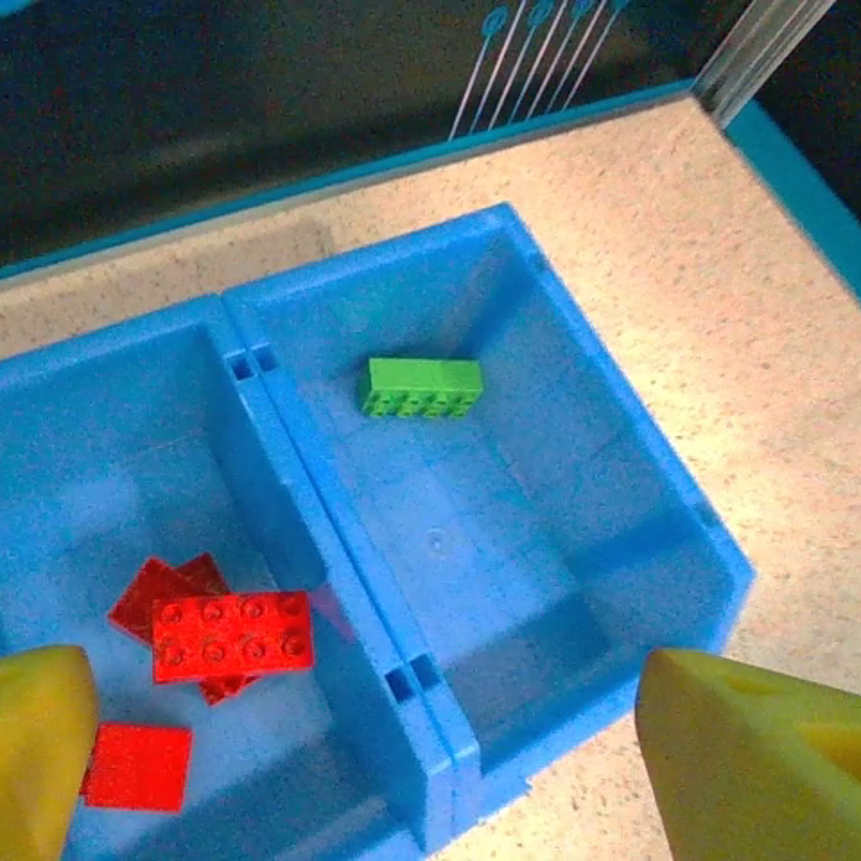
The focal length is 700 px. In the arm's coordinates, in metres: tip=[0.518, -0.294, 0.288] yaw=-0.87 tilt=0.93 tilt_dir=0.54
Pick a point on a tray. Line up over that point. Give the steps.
Tray: at (296, 472)
Going straight down, the gripper lands at: (242, 737)
Gap right in the picture: about 0.006 m
Gap up in the picture: about 0.091 m
Picture right, in the arm's axes = (cos(yaw), sin(yaw)) = (cos(-0.87), sin(-0.87)) = (0.645, -0.764)
Picture up, in the arm's axes = (-sin(yaw), cos(yaw)) = (0.764, 0.645)
Move = gap right * picture right + gap up * picture up = 0.006 * (0.645, -0.764) + 0.091 * (0.764, 0.645) = (0.073, 0.054) m
Target = tip + move = (0.518, -0.294) + (0.073, 0.054) = (0.591, -0.240) m
Distance to move = sqrt(0.073^2 + 0.054^2) = 0.091 m
Lined up before moving (within 0.02 m)? 0.091 >= 0.02, so no
